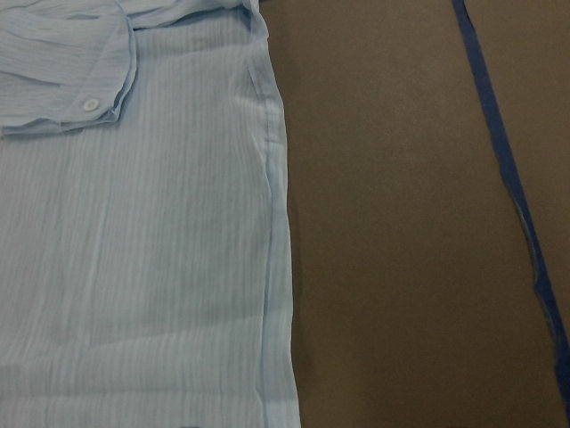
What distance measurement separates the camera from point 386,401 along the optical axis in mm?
209

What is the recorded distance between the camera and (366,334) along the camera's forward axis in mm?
223

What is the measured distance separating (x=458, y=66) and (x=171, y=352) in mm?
259

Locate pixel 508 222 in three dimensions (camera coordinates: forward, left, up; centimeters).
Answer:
(23.3, -12.6, -0.6)

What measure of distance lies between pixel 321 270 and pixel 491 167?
11.9 centimetres

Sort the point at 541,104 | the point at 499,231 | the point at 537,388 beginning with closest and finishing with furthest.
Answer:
the point at 537,388 → the point at 499,231 → the point at 541,104

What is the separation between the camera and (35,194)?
0.300 m

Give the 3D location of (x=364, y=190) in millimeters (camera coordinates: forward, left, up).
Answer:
(256, -49, 14)

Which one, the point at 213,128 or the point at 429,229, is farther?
the point at 213,128

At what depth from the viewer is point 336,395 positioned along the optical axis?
8.44 inches

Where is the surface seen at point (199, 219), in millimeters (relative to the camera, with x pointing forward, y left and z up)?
(268, 56, -5)

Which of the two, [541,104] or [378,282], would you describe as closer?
[378,282]

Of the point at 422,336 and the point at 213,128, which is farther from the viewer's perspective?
the point at 213,128

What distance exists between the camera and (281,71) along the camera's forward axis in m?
0.305

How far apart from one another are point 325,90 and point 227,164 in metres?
0.087

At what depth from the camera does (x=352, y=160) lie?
26.6 centimetres

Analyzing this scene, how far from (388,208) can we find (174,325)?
14.6cm

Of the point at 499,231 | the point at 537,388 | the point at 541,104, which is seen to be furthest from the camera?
the point at 541,104

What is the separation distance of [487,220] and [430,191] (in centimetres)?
3.6

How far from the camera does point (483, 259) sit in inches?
8.96

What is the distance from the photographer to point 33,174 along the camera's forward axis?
308 mm

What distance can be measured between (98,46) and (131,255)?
0.193m

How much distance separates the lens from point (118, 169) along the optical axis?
0.296 m
